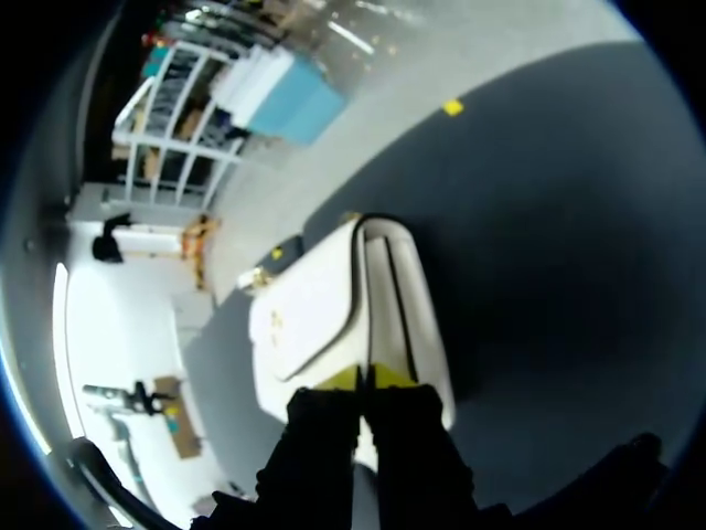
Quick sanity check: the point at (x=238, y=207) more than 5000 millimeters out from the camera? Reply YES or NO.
NO.
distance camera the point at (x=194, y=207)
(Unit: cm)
~301.6 centimeters.
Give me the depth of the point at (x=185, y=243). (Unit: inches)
~105.7 inches.
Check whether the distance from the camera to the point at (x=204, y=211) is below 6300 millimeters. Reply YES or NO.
YES.
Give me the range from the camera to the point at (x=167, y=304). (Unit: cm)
~223.8 centimeters.
